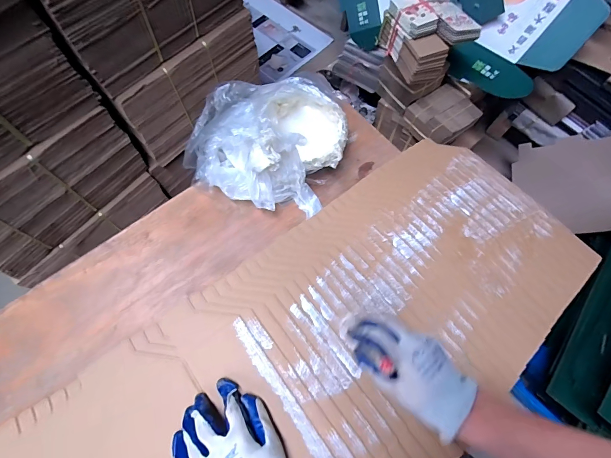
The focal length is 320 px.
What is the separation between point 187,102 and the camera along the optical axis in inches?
40.20

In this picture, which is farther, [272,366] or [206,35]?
[206,35]

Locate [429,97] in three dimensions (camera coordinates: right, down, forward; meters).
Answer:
(0.491, -0.523, 1.264)

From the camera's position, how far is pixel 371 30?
132.9 centimetres

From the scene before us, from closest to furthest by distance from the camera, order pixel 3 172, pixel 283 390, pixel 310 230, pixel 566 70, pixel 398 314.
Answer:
1. pixel 283 390
2. pixel 398 314
3. pixel 310 230
4. pixel 3 172
5. pixel 566 70

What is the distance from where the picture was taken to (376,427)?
0.445 meters

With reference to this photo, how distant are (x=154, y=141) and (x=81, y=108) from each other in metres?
0.230

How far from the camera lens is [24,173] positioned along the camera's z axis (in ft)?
2.581

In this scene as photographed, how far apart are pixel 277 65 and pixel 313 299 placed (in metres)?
1.638

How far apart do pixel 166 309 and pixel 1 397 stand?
26.6cm

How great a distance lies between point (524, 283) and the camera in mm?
572

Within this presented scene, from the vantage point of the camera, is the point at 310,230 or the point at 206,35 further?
the point at 206,35

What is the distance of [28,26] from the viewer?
2.053 feet

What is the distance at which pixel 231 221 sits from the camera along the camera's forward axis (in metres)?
0.628

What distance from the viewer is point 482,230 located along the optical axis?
612mm

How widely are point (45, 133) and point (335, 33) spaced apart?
5.830ft

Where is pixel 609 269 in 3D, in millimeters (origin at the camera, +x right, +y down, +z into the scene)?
(1029, 136, 1081)

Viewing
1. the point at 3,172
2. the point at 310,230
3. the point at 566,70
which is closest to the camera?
the point at 310,230

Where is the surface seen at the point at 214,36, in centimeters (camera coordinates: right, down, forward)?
(-27.1, -57.3, 95.0)

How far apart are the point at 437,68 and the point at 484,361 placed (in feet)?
3.199

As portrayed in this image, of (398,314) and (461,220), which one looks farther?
(461,220)

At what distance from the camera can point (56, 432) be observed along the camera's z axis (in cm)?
44.7

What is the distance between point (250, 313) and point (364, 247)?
226 mm
